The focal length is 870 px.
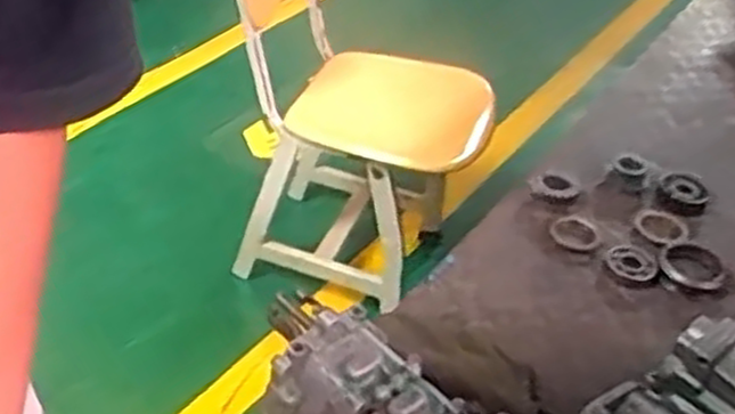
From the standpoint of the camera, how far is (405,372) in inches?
29.25

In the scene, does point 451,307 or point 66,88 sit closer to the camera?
point 66,88

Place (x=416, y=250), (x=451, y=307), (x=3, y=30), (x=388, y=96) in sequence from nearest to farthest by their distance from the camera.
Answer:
1. (x=3, y=30)
2. (x=451, y=307)
3. (x=388, y=96)
4. (x=416, y=250)

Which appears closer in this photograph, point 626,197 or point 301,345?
point 301,345

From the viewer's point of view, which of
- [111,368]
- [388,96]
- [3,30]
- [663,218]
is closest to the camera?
[3,30]

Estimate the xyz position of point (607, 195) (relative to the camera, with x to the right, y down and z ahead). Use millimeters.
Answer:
(315, -16, 1205)

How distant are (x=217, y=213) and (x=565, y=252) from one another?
135.1 centimetres

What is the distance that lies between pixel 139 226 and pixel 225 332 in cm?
39.1

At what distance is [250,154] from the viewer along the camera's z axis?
2.246 meters

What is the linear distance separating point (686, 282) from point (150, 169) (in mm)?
1578

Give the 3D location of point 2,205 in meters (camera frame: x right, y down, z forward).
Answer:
(-0.173, 0.000, 0.399)

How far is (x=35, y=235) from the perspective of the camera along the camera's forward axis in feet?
1.344

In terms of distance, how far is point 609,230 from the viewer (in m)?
1.069

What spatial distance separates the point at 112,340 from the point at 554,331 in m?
1.007

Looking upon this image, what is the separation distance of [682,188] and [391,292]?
0.710 m

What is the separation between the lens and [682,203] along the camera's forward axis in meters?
1.150

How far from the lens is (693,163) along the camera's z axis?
1.155 metres

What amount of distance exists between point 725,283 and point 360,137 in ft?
3.063

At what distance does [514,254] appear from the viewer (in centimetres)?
99.6

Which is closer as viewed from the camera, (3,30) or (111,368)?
(3,30)

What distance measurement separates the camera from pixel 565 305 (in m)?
0.948

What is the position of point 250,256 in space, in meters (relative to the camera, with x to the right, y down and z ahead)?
(-0.256, 0.107, 1.888)

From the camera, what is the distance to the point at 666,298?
987 millimetres
